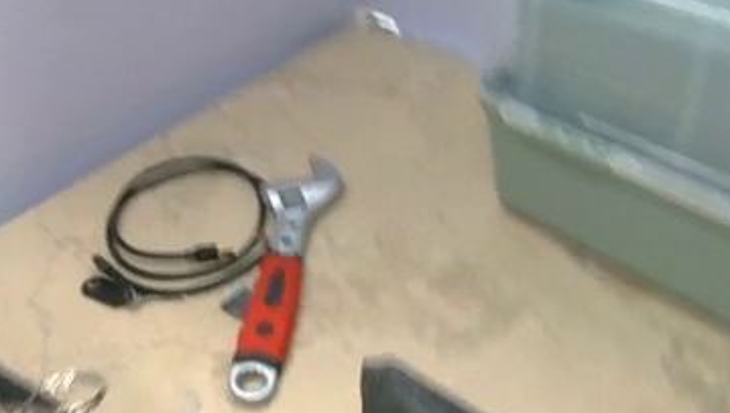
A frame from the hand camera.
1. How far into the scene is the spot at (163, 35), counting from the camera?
32.8 in
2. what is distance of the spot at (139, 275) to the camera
27.0 in
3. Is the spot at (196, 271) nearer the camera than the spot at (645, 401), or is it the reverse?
the spot at (645, 401)
